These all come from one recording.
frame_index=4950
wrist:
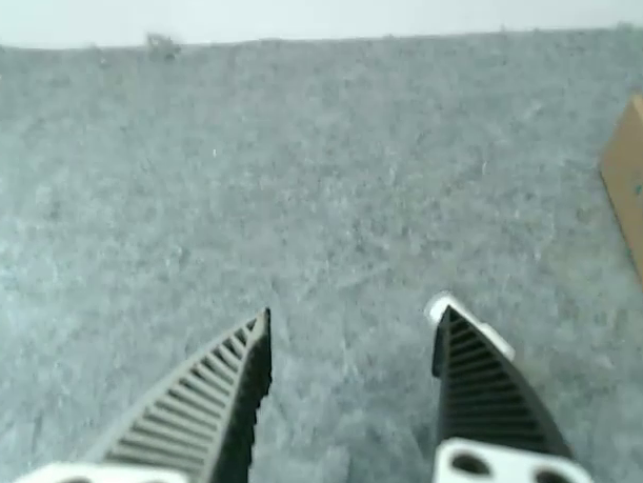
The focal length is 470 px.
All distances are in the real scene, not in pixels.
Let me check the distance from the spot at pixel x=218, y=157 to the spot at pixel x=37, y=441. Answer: It comes to 17.0 cm.
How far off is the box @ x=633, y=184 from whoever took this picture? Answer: It's about 22.6 cm away.
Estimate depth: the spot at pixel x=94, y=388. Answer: The spot at pixel x=94, y=388 sits about 21.0 cm away.
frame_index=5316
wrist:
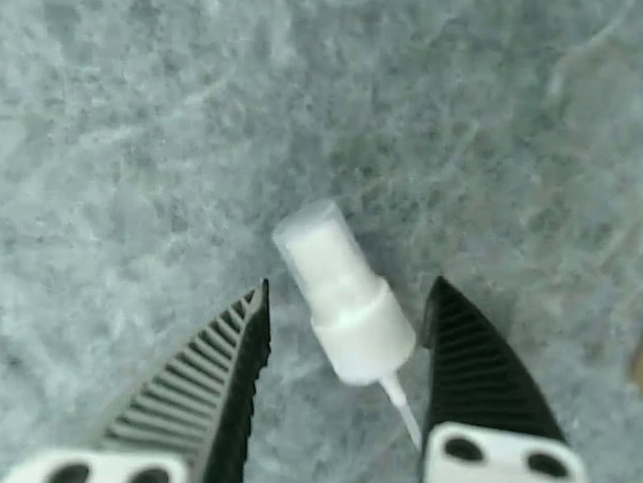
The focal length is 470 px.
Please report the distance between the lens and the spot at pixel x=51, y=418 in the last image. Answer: 13.5 cm or so.
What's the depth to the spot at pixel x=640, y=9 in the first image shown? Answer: Approximately 34.1 cm.
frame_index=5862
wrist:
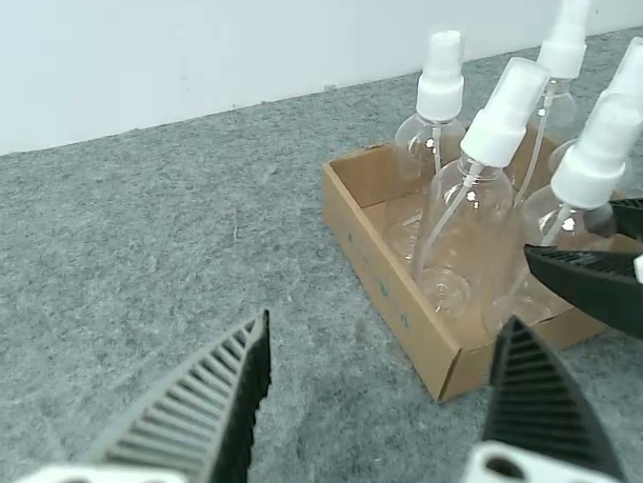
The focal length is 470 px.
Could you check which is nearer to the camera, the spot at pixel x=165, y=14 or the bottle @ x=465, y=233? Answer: I'd say the bottle @ x=465, y=233.
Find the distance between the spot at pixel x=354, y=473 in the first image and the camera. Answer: Close to 18.3 cm.
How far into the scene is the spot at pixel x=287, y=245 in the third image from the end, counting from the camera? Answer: I'd estimate 24.4 cm.
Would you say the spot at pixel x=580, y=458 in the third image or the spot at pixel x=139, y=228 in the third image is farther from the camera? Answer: The spot at pixel x=139, y=228 in the third image is further away.
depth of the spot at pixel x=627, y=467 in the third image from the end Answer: About 17.7 cm.
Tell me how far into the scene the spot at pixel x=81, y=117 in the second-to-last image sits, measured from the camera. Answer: About 10.9 cm.
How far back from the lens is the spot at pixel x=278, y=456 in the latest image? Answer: Maybe 25.3 cm.
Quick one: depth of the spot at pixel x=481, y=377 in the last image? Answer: Close to 25.4 cm.
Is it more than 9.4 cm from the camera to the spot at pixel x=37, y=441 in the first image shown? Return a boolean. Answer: true
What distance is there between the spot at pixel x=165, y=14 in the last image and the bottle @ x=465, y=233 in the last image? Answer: Around 32.9 cm, point to point.
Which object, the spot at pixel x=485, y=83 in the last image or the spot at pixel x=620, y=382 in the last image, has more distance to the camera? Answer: The spot at pixel x=485, y=83 in the last image, it's more distant.
